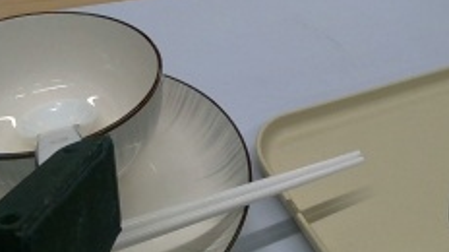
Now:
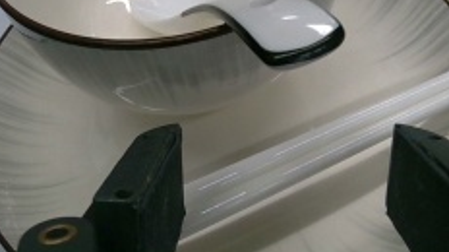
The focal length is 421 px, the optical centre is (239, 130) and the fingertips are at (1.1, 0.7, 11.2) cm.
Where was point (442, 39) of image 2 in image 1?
[237, 167]
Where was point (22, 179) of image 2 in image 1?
out of view
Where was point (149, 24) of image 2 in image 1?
[28, 137]
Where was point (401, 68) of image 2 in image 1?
[213, 185]
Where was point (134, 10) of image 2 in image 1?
[18, 126]
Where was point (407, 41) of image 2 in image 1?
[220, 166]
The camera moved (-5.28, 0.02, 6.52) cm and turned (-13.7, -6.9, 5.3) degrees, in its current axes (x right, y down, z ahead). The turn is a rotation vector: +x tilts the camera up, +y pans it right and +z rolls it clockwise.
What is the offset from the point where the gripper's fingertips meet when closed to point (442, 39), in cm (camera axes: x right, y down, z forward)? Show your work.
Match in image 1: (237, 167)
Lens distortion: small
With the camera's turn undone = (237, 167) rotated by (13.7, 6.9, -5.3) degrees = (287, 63)
Shift in x = 287 - 442 = -155 px
Pixels from centre = 287 - 239 = 48 px
Depth = (focal length * move right - pixels from centre * move ahead) / shift = (421 * (-5.28) - 48 * 6.52) / (-155) = (-2222.88 - 312.96) / (-155) = -2535.84 / (-155) = 16.4 cm
Right of the camera = (x - centre x) * depth / focal length = (442 - 239) * 16.4 / 421 = 7.9 cm
Down from the camera = (y - centre y) * depth / focal length = (39 - 130) * 16.4 / 421 = -3.5 cm
From the fingertips = (right, down, depth) - fingertips = (7.9, -3.5, 16.4) - (1.1, 0.7, 11.2) = (6.8, -4.2, 5.2) cm
Between the fingers? no
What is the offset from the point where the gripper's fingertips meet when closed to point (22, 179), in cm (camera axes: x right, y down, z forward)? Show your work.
Match in image 1: out of view, so can't triangulate
Estimated depth: about 14.5 cm
Right of the camera = (x - centre x) * depth / focal length = (22 - 239) * 14.5 / 421 = -7.5 cm
Down from the camera = (y - centre y) * depth / focal length = (179 - 130) * 14.5 / 421 = 1.7 cm
From the fingertips = (right, down, depth) - fingertips = (-7.5, 1.7, 14.5) - (1.1, 0.7, 11.2) = (-8.6, 1.0, 3.3) cm
Between the fingers? no
